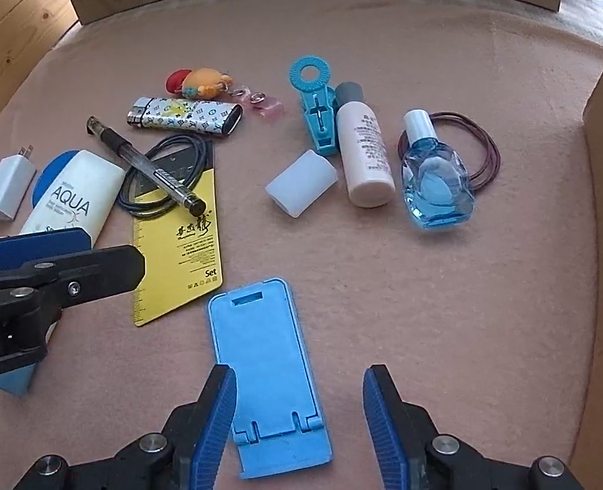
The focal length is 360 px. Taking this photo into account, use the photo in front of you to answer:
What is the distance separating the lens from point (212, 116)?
19.2 cm

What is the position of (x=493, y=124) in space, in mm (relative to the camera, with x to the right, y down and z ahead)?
(105, -69, 173)

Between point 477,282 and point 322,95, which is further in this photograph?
point 322,95

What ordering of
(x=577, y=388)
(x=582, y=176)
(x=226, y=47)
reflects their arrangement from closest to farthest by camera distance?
(x=577, y=388), (x=582, y=176), (x=226, y=47)

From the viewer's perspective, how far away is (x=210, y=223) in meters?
0.171

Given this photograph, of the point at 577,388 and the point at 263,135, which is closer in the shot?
the point at 577,388

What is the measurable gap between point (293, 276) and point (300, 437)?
6.7 centimetres

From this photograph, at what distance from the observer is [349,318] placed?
143mm

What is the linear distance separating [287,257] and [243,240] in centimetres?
2.3

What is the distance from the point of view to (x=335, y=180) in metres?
0.164

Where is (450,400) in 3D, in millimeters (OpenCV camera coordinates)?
(58, 58, 122)

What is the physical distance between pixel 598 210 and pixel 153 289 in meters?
0.224

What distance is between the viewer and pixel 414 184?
0.148 metres

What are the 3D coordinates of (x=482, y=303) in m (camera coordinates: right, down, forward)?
(0.075, 0.023, 0.136)

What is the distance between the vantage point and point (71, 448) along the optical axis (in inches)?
5.30

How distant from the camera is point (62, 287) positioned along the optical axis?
0.330 ft

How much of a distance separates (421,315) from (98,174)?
0.602ft

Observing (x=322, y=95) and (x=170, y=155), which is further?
(x=170, y=155)

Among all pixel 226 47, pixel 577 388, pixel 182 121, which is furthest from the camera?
pixel 226 47

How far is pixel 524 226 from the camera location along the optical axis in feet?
0.480

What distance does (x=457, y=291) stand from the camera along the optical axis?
140mm

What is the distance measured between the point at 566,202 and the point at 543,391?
9.4 centimetres

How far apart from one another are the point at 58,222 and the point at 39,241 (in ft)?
0.100
